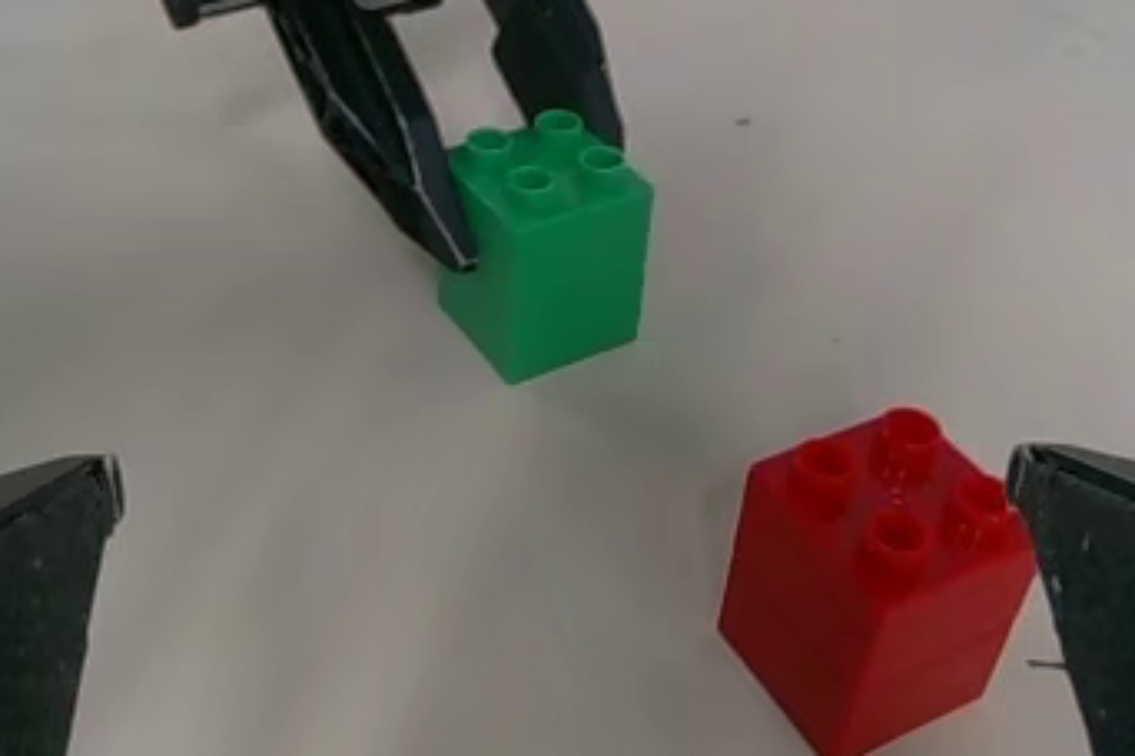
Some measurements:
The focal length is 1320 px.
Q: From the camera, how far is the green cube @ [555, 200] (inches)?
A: 9.5 inches.
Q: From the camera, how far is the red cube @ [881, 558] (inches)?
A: 6.9 inches.
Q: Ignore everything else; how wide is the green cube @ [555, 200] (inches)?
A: Approximately 1.3 inches.
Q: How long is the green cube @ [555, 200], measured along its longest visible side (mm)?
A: I make the green cube @ [555, 200] about 52 millimeters.
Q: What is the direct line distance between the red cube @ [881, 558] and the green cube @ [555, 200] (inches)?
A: Best guess: 3.8 inches.
